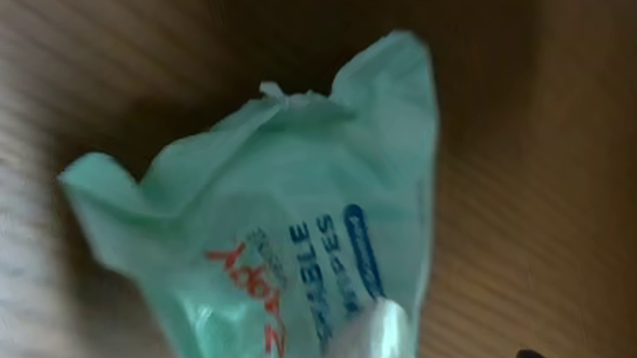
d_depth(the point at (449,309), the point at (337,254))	0.05 m
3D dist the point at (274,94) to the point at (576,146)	0.09 m
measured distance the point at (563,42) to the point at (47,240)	0.14 m
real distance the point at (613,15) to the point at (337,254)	0.11 m
